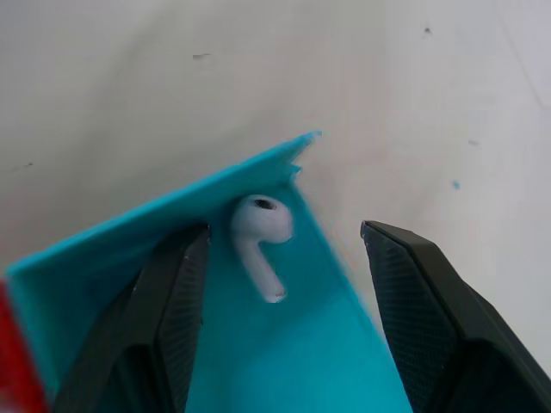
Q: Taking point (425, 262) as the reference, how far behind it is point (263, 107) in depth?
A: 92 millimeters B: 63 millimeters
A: B
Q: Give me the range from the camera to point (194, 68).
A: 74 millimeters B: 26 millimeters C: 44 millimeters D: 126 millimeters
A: D
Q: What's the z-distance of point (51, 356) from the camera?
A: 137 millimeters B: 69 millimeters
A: B
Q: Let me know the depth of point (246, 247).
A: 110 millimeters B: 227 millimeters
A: A
